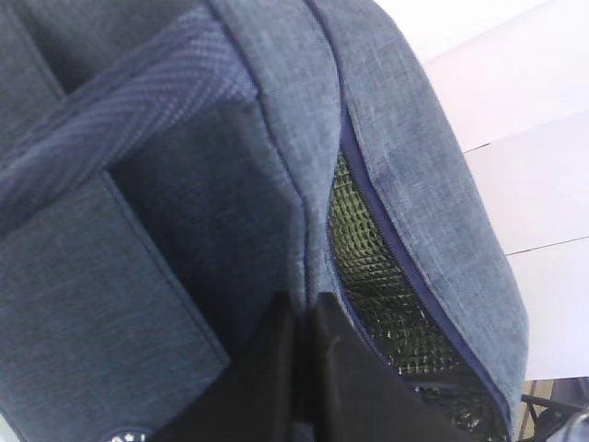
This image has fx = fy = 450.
Query: So how far away from us is point x=223, y=326 in this picture? Report lengths in m.
Result: The depth is 0.117m.
Query: Tell me how far into the scene point x=40, y=361 sits, measured from the camera. Report lengths in m.
Result: Looks like 0.114m.
Query: Give me the depth of point x=332, y=314. Report lengths in m.
Result: About 0.101m.
